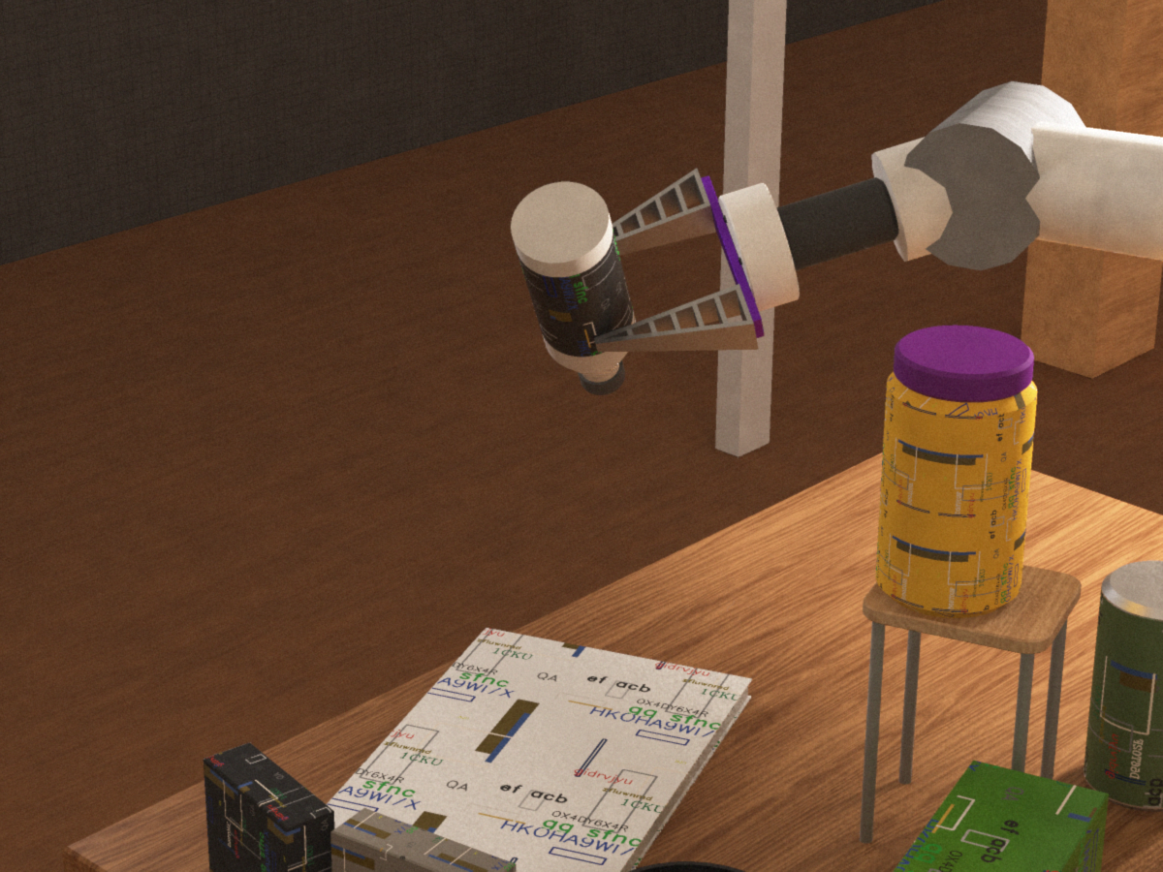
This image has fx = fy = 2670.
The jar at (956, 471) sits 1.3 m from the camera.
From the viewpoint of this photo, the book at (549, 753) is 1.5 m away.
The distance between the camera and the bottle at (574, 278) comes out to 1.6 m.
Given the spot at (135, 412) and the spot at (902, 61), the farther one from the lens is the spot at (902, 61).
